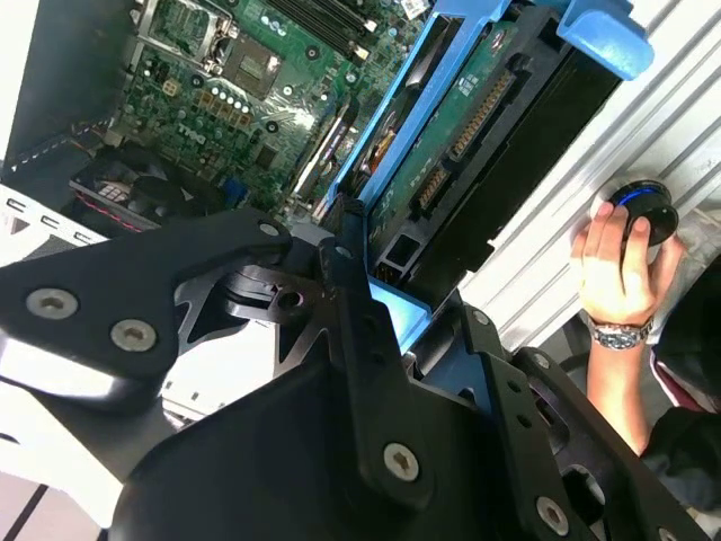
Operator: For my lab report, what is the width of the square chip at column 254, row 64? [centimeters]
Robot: That'd be about 4.1 centimetres.
